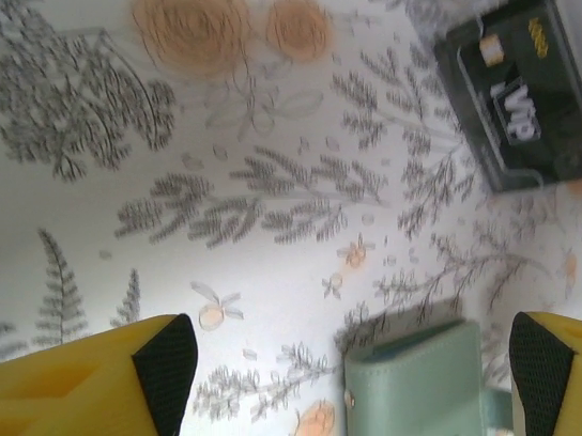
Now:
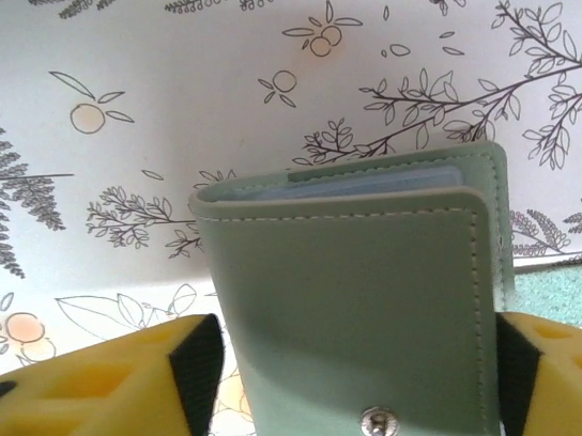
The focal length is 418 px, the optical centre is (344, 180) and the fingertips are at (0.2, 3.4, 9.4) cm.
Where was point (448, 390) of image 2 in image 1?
out of view
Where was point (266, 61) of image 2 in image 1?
[327, 270]
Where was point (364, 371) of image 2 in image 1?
out of view
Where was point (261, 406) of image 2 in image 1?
out of view
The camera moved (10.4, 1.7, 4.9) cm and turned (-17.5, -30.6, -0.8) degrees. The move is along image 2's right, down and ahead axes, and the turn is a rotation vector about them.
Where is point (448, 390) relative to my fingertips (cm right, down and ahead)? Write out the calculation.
Match in image 1: out of view, so can't triangulate
Depth by eye ≈ 8.4 cm
Right of the camera = (x - centre x) · depth / focal length = (448 - 344) · 8.4 / 418 = 2.1 cm
Down from the camera = (y - centre y) · depth / focal length = (390 - 180) · 8.4 / 418 = 4.2 cm
Offset = (right, down, depth) - fingertips = (2.1, 4.2, 8.4) - (0.2, 3.4, 9.4) = (1.9, 0.8, -1.0) cm
Would the fingertips close on that exact spot? yes
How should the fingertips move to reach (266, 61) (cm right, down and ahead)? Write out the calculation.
Match in image 1: (327, 270)
Lens distortion: small
Corrected for the turn = (327, 270) rotated by (17.5, 30.6, 0.8) degrees = (568, 142)
Disparity in x = 568 - 266 = 302 px
Pixels from centre = 568 - 344 = 224 px
Depth = (focal length · move right - pixels from centre · move ahead) / disparity = (418 · 10.4 - 224 · 4.9) / 302 = (4347.2 - 1097.6) / 302 = 3249.6 / 302 = 10.8 cm
Right of the camera = (x - centre x) · depth / focal length = (266 - 344) · 10.8 / 418 = -2.0 cm
Down from the camera = (y - centre y) · depth / focal length = (61 - 180) · 10.8 / 418 = -3.1 cm
Offset = (right, down, depth) - fingertips = (-2.0, -3.1, 10.8) - (0.2, 3.4, 9.4) = (-2.2, -6.5, 1.4) cm
Would the fingertips close on that exact spot? no
